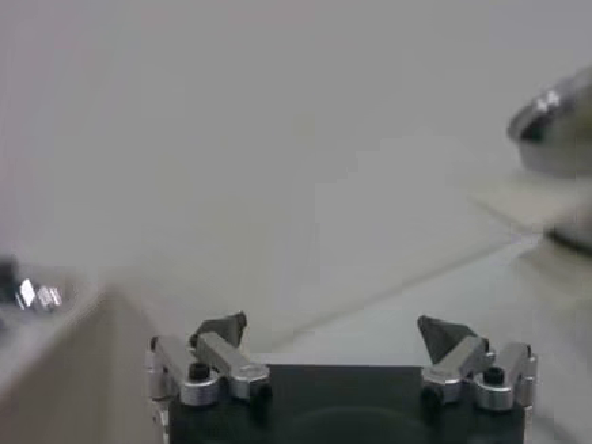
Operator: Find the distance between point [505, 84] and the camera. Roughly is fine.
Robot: Roughly 57 cm
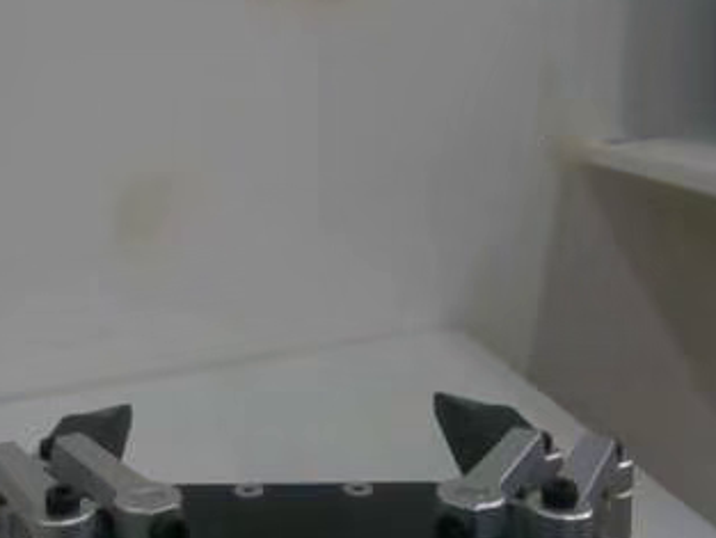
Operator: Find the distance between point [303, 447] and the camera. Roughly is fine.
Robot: Roughly 52 cm
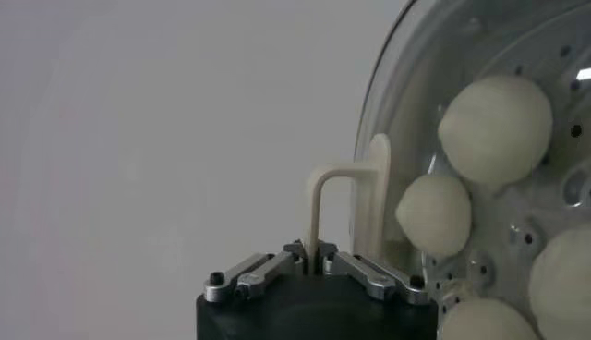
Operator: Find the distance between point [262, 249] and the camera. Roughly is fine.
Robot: Roughly 52 cm
